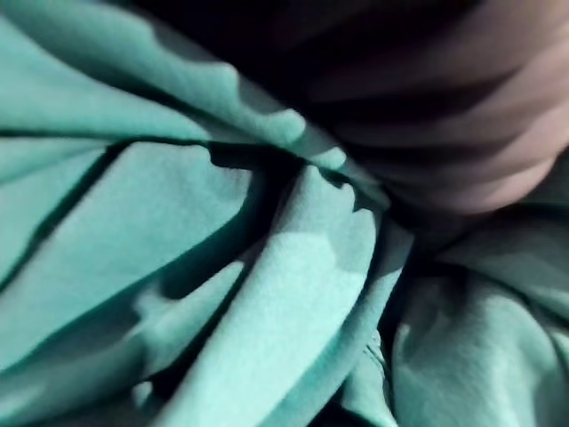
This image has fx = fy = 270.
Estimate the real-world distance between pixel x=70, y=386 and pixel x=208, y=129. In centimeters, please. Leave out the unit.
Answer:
7.4
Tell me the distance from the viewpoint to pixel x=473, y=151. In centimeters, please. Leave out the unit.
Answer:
6.2
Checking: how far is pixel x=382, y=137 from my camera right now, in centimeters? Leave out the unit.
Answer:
6.1
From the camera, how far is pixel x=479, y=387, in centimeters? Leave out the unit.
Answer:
6.5
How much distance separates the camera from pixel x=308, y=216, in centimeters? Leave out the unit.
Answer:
6.6
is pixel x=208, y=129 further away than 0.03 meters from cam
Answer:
yes
